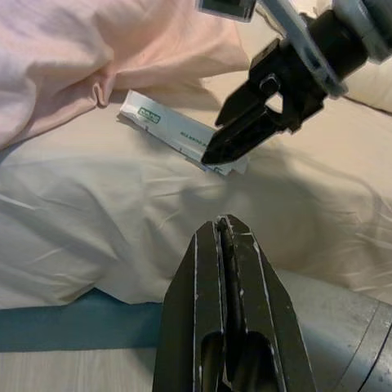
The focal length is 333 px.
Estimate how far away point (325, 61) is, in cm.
22.7
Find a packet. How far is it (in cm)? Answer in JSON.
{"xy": [167, 127], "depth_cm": 36.3}
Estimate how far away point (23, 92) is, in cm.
29.5
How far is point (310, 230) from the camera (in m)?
0.39
